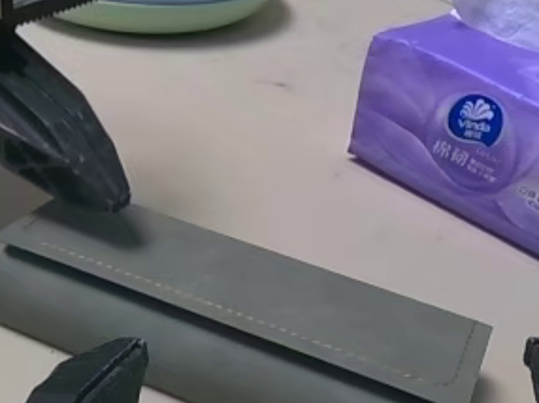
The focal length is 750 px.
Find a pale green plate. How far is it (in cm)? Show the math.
Position in the image: (161, 16)
Endpoints: (71, 22), (259, 7)
Apparent size = √((259 − 71)² + (22 − 7)²) = 189 px
Real size ≈ 12.0 cm
Depth = focal length × real size ÷ apparent size = 750 × 12.0 ÷ 189 = 47.6 cm
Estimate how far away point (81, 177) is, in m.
0.228
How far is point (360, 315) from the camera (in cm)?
22.8
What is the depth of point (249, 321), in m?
0.219
